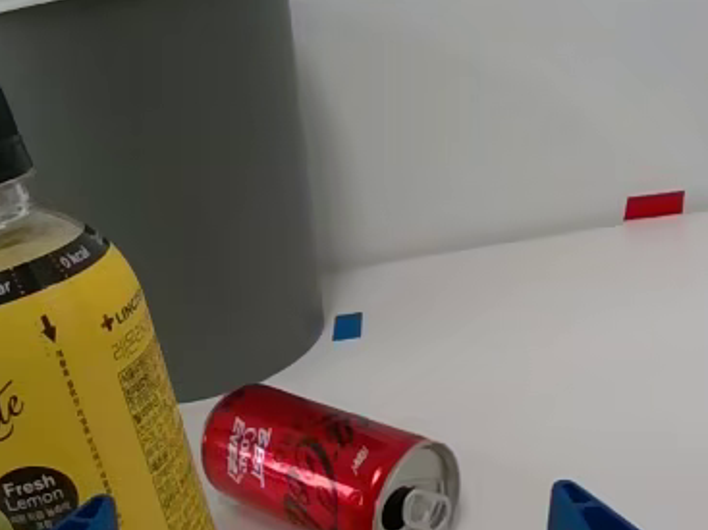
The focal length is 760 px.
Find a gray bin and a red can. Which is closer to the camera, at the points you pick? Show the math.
Gray bin: at (184, 124), depth: about 38.1 cm
Red can: at (390, 502), depth: about 27.7 cm
Compare the depths: 27.7 < 38.1
Answer: red can
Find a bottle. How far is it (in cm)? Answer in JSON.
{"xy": [20, 369], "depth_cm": 16.1}
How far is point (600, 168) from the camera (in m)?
0.570
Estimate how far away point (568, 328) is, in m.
0.447
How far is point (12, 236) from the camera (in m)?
0.167
